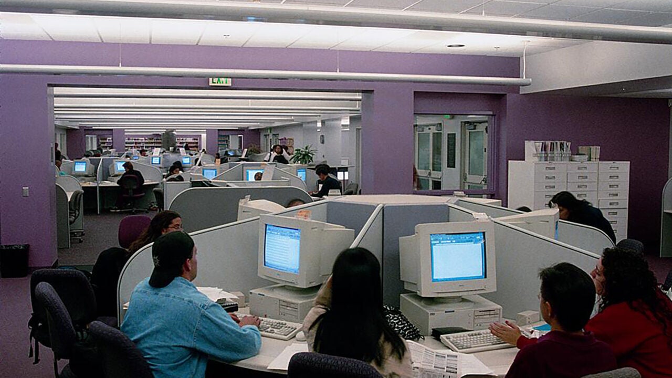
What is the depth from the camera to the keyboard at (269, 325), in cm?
323.6
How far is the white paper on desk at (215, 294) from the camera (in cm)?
357.8
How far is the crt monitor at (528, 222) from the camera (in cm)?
376.6
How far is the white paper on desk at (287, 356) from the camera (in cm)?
284.2
